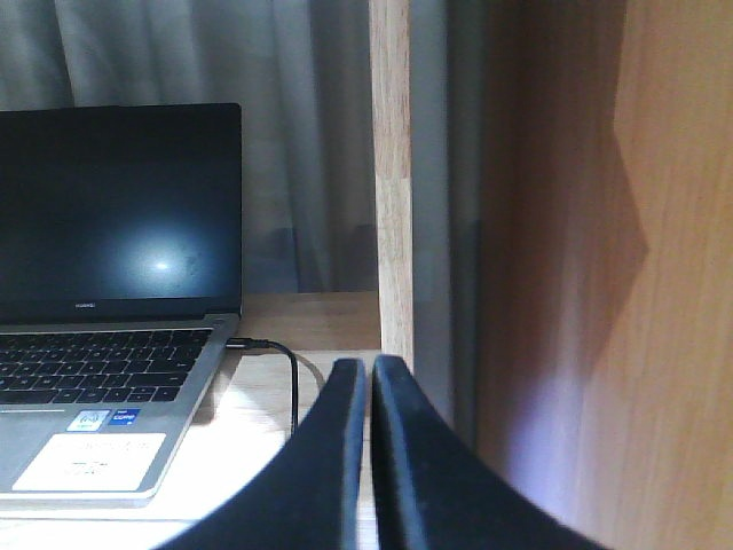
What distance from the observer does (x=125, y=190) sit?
56.6 centimetres

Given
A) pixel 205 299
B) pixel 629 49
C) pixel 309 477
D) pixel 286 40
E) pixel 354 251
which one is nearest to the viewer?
pixel 309 477

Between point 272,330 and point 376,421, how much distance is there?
0.459m

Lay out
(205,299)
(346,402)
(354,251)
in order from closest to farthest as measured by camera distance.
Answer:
1. (346,402)
2. (205,299)
3. (354,251)

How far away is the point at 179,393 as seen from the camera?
435mm

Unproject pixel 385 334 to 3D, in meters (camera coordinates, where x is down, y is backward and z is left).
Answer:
(0.042, -0.310, -0.012)

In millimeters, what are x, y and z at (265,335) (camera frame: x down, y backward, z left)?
(73, -538, 94)

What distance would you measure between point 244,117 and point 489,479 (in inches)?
24.72

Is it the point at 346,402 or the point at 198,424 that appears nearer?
the point at 346,402

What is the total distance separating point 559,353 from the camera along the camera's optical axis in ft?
1.745

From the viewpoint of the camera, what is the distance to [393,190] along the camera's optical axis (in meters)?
0.277

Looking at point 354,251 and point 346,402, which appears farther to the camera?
point 354,251

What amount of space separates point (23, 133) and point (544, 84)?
51.9cm

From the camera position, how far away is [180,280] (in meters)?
0.557

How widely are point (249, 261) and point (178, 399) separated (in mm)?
302

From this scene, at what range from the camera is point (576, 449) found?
492 millimetres

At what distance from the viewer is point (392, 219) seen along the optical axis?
11.11 inches

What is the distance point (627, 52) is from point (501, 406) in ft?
1.592

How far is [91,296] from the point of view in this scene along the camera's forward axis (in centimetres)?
55.9

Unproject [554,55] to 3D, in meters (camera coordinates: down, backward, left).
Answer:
(-0.183, -0.513, -0.172)

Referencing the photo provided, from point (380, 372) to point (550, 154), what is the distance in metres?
0.445

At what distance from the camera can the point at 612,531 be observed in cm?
44.8
